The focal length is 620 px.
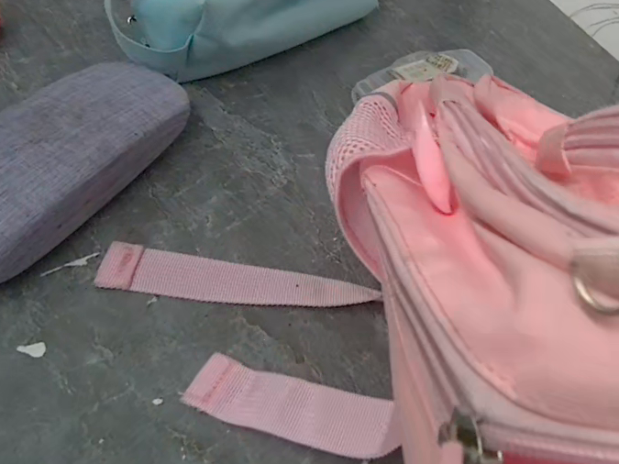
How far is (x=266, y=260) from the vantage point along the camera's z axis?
0.348m

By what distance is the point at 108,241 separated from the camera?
34.0cm

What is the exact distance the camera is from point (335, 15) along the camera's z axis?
19.45 inches

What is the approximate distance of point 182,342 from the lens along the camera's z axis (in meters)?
0.310

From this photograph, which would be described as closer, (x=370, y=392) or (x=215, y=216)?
(x=370, y=392)

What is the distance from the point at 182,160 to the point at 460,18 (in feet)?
1.099

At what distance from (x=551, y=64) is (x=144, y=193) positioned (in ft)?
1.317

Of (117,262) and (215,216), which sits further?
(215,216)

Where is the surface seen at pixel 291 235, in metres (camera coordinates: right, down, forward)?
(-0.007, 0.001, 0.362)

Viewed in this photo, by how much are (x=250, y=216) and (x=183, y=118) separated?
0.222 ft

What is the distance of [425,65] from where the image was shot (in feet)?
1.561

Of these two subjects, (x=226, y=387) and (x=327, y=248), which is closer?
(x=226, y=387)

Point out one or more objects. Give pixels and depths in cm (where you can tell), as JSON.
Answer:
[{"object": "grey glasses case", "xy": [28, 177]}, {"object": "teal pouch", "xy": [259, 5], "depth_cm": 41.4}]

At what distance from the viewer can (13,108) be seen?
0.338 meters

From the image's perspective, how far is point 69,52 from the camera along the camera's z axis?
0.431 metres

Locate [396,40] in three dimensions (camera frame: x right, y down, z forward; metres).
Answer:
(0.078, -0.158, 0.527)

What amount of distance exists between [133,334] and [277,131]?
163 mm

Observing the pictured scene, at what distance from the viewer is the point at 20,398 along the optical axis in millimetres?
284
